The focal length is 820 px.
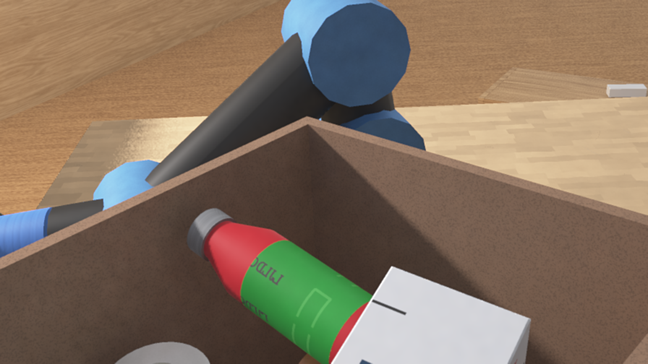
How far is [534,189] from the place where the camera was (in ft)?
1.56

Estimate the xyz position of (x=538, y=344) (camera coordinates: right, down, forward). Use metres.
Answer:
(0.135, 0.102, 0.515)

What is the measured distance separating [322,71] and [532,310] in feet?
0.83

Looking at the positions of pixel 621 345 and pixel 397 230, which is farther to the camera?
pixel 397 230

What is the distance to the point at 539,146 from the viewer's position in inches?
41.55

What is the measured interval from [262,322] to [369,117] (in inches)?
7.67

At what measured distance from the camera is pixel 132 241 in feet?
1.60

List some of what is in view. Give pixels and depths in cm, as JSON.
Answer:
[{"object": "bottle", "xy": [280, 283], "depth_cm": 44.1}]

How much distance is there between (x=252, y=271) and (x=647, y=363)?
208mm

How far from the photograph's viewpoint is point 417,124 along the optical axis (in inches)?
44.78

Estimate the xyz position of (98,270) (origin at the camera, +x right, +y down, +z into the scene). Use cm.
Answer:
(-13.0, 5.1, 47.3)

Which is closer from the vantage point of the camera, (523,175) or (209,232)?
(209,232)

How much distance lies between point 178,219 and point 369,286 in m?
0.16

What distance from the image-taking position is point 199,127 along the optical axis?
2.147 ft

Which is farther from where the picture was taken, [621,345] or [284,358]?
[284,358]

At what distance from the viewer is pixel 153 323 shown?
518 millimetres

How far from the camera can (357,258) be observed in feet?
1.96

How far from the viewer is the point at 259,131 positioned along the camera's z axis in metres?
0.64
